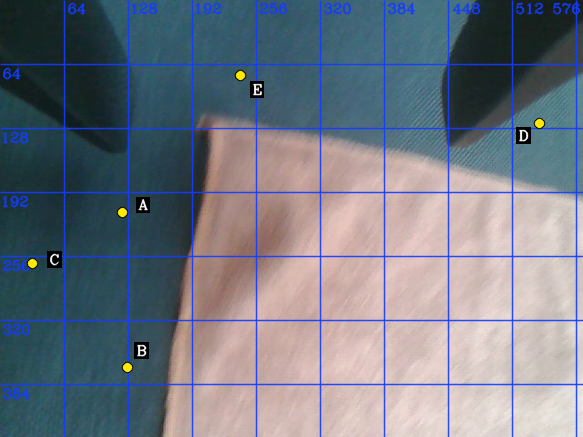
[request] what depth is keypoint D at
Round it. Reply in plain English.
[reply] Close to 0.20 m.
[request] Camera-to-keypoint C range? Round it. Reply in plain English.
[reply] Estimated at 0.13 m.
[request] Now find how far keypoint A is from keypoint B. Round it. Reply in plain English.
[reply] I get 0.04 m.
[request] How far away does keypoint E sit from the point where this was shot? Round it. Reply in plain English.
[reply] Approximately 0.16 m.
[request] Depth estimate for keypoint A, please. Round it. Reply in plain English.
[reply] Depth: 0.14 m.
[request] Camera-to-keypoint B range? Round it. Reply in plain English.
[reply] Depth: 0.13 m.
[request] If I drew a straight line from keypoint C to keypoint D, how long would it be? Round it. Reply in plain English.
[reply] About 0.17 m, straight-line.
